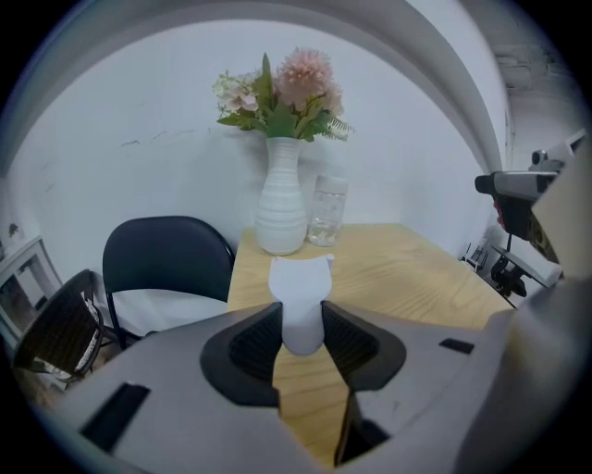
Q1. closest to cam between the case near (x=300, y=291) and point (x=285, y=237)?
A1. Pretty sure it's the case near (x=300, y=291).

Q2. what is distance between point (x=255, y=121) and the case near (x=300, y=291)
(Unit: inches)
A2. Approximately 8.9 in.

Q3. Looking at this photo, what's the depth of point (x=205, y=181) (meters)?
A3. Estimated at 0.283 m.

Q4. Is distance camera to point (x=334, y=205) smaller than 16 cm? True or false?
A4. False.

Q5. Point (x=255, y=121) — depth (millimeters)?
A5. 163 mm or so.

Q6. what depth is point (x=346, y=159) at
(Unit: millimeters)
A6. I'd say 349 mm.

